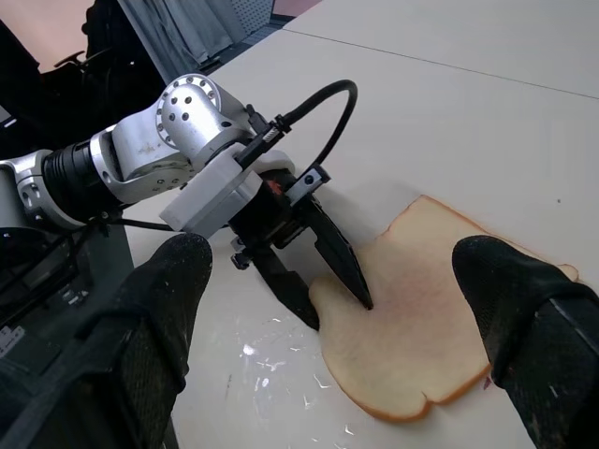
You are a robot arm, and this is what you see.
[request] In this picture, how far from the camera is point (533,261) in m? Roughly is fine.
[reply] 0.08
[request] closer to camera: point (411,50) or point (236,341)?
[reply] point (236,341)
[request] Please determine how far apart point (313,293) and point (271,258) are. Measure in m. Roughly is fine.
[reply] 0.04
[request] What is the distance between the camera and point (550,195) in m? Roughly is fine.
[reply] 0.25
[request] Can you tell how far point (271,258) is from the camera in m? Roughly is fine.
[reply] 0.25
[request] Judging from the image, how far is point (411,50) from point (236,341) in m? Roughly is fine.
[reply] 0.38
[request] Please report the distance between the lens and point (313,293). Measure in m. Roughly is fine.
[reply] 0.26
